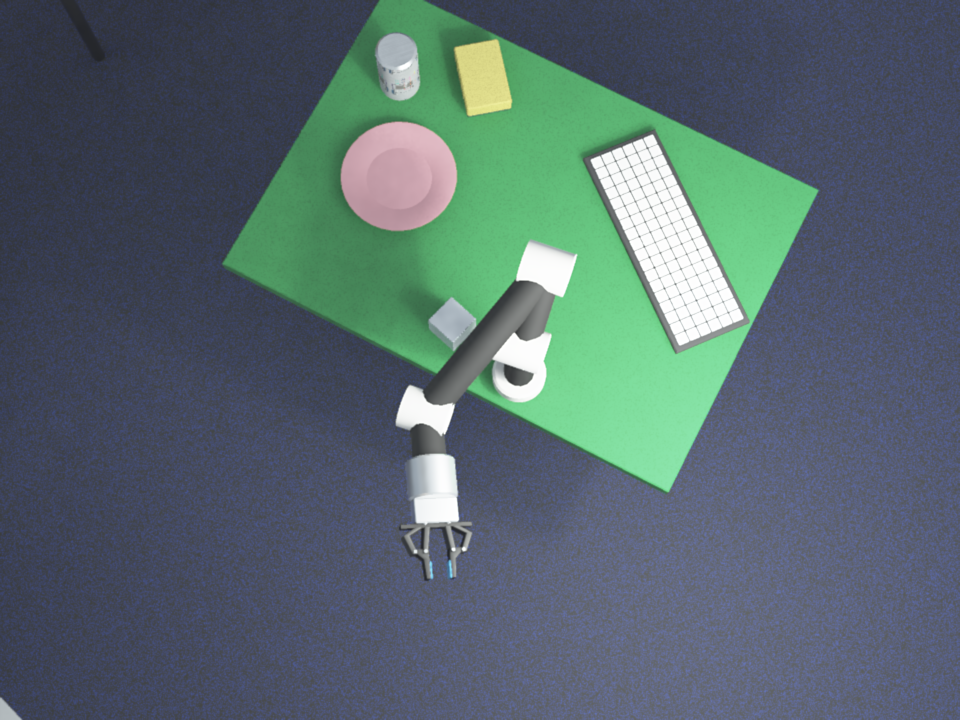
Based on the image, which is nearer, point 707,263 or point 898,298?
point 707,263

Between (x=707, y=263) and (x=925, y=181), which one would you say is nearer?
(x=707, y=263)

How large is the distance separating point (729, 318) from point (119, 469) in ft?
4.460

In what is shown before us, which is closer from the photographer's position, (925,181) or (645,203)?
(645,203)

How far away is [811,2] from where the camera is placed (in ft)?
10.694

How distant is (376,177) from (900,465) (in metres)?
1.311

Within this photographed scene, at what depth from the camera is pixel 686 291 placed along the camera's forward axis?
7.627 feet

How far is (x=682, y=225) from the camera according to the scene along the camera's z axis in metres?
2.349

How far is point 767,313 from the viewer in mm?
3082

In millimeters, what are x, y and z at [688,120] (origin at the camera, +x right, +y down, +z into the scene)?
(456, -524, 3189)

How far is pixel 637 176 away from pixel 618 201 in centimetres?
5.5

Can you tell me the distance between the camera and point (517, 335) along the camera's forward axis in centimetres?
209.3

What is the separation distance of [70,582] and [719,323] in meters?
1.452

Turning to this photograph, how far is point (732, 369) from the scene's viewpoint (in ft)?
10.011

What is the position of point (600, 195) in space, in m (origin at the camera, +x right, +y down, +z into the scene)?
(0.196, -0.267, 2.369)

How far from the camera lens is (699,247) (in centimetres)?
234.0

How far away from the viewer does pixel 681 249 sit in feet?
7.674
